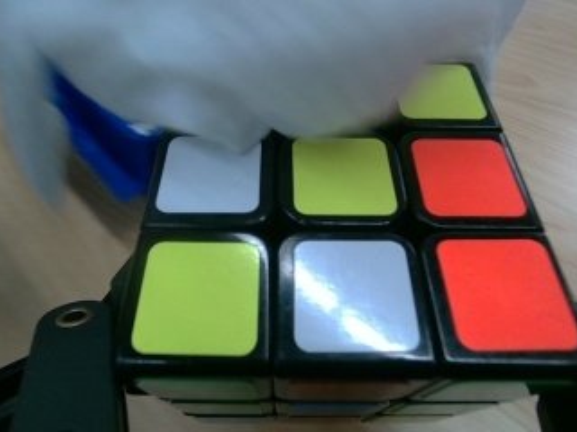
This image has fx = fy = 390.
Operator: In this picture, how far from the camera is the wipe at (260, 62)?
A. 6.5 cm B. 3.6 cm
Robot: A. 6.5 cm
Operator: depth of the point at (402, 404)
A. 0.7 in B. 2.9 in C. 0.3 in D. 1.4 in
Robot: B. 2.9 in
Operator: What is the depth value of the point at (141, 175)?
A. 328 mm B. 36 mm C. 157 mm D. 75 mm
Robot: C. 157 mm
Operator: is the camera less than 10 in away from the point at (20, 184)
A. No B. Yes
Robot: B. Yes
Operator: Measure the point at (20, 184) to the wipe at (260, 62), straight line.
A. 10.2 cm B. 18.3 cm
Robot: B. 18.3 cm
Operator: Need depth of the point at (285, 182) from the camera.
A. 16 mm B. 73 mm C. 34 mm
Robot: B. 73 mm
